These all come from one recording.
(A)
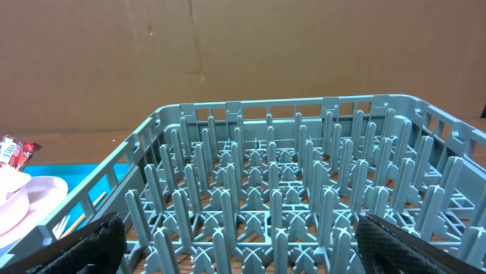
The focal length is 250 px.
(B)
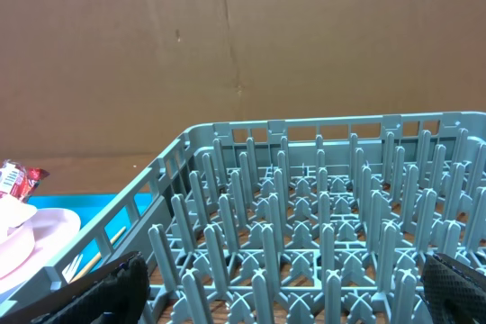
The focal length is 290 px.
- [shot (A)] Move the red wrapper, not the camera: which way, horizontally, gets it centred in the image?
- right
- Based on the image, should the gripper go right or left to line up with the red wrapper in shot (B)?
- left
